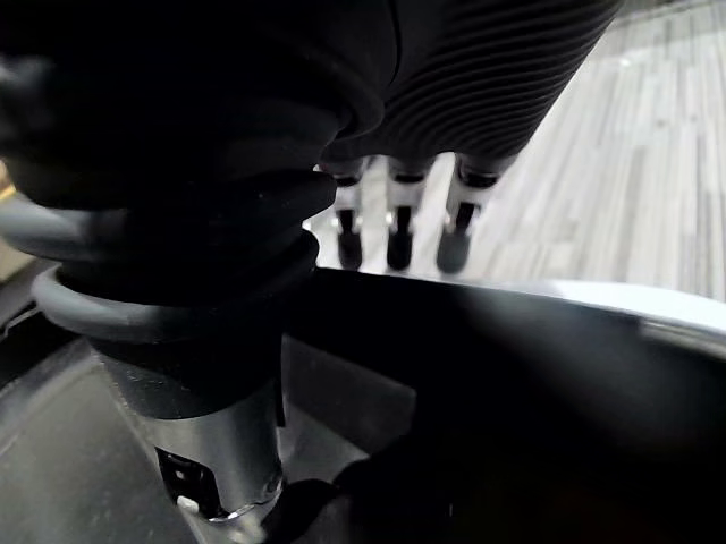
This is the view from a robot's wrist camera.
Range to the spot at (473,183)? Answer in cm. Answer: 13.1
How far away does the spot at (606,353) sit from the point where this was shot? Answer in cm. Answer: 8.8
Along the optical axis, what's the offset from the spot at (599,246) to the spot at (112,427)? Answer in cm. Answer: -59.3
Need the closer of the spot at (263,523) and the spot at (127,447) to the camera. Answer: spot at (263,523)
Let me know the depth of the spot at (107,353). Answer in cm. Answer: 6.0
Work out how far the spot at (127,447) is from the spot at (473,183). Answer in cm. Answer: 19.3
